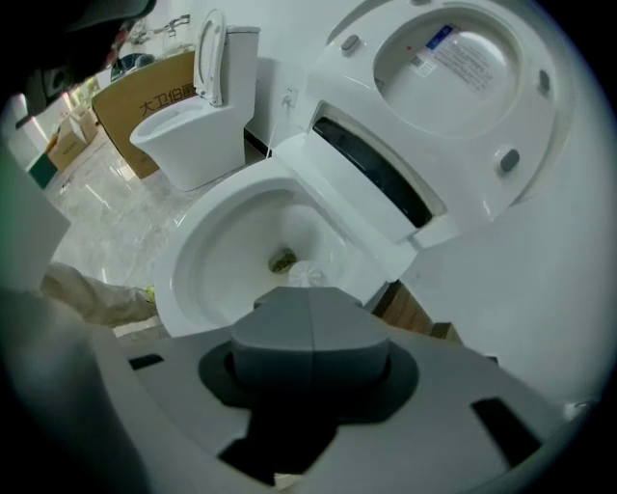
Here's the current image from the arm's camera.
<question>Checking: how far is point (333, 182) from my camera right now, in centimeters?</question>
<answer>~27.7 centimeters</answer>
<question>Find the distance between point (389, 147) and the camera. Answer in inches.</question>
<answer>~7.5 inches</answer>
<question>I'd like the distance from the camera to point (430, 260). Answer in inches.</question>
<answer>~17.5 inches</answer>
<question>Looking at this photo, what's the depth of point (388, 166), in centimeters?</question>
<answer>~21.7 centimeters</answer>
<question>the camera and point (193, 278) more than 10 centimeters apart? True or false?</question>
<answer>true</answer>
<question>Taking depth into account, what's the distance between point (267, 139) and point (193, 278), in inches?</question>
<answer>~33.3 inches</answer>
